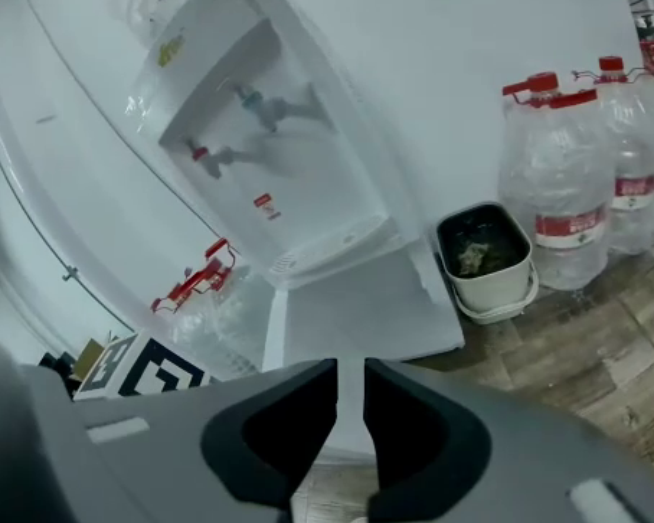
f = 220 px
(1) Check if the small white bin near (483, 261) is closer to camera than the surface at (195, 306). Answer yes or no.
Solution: Yes.
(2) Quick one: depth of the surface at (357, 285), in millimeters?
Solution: Somewhere near 671 millimeters.
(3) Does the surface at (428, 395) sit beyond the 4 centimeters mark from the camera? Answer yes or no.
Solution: Yes.
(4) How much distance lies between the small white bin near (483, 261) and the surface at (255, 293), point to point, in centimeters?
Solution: Close to 56.2 centimeters.
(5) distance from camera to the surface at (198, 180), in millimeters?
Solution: Maybe 321 millimeters.
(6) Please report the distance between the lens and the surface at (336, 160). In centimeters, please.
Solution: Around 27.8 centimeters.
